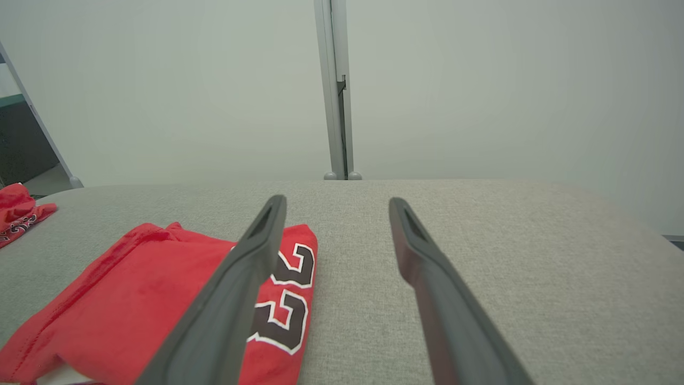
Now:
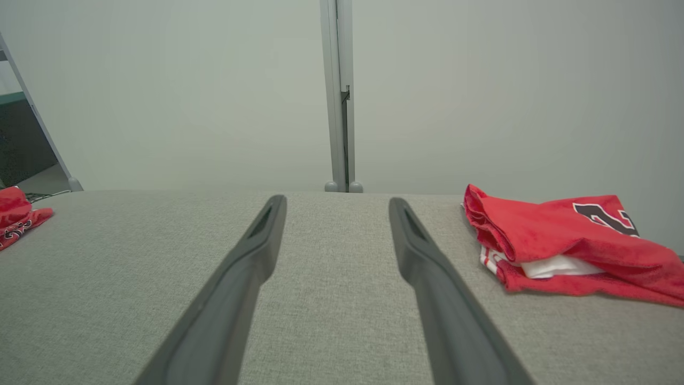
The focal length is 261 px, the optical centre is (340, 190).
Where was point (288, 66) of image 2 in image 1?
[283, 57]
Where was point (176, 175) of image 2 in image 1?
[176, 171]
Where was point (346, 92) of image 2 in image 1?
[342, 82]
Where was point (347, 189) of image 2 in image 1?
[346, 177]
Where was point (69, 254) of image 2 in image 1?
[74, 244]
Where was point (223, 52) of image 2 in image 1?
[219, 46]
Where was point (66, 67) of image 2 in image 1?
[63, 66]
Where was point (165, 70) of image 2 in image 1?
[162, 66]
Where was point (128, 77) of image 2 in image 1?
[125, 74]
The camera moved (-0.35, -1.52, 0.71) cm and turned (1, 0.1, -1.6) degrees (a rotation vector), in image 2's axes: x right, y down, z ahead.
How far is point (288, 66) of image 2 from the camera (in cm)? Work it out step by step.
In image 1: (283, 57)
Lens distortion: small
Without the rotation = (283, 57) rotated by (-1, -0.1, 1.6) degrees = (287, 61)
Disparity in y = 61 - 66 = -5 px, too small to triangulate
Estimated depth ~ 63.1 cm
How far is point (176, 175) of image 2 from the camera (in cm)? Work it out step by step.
In image 1: (176, 171)
Lens distortion: small
Without the rotation = (176, 171) rotated by (-1, -0.1, 1.6) degrees = (176, 171)
Disparity in y = 171 - 175 = -4 px, too small to triangulate
Estimated depth ~ 85.4 cm
